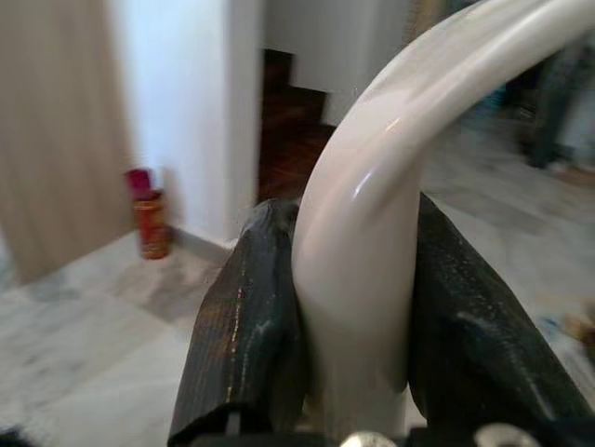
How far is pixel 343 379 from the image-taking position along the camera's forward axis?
6.6cm

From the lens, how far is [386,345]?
2.52 inches

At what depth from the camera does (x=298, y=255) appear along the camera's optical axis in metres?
0.061

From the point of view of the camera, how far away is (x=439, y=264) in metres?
0.061

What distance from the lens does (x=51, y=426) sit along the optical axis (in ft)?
2.680

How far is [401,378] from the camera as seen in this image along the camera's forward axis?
0.069 m

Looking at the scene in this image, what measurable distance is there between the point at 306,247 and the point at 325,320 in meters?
0.013

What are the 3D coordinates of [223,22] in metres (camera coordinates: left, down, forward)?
(0.182, -0.472, 0.908)

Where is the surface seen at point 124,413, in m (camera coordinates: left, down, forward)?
(0.390, 0.435, 0.838)

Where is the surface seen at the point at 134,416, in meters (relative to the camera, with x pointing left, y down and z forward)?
(0.366, 0.439, 0.835)

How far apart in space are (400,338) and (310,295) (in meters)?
0.018

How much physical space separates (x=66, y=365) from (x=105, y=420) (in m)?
0.183

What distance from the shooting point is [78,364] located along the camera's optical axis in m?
0.914

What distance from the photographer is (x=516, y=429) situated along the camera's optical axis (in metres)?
0.072

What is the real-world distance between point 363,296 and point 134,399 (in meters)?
0.978

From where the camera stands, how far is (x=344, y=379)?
6.6 centimetres
